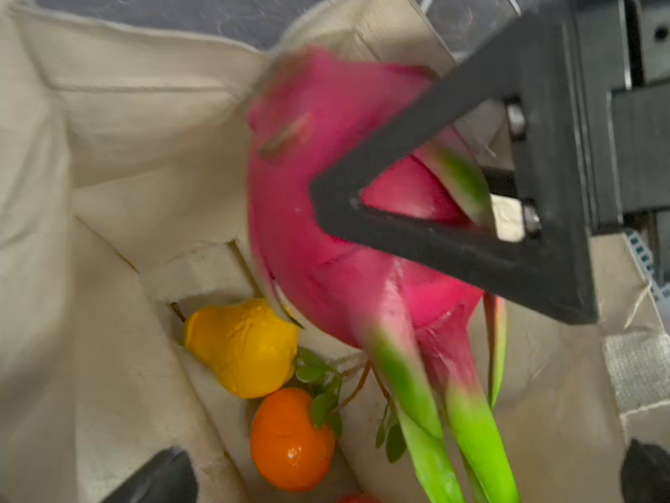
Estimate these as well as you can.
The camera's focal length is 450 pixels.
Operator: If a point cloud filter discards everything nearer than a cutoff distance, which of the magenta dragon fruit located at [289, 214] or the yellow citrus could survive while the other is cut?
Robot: the yellow citrus
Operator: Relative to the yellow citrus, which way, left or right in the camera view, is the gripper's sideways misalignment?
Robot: right
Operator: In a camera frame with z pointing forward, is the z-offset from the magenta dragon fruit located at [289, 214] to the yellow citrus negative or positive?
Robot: positive
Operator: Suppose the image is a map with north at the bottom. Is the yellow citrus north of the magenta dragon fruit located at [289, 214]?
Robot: yes
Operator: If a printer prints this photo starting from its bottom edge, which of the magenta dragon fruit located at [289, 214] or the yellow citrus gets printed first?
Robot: the yellow citrus
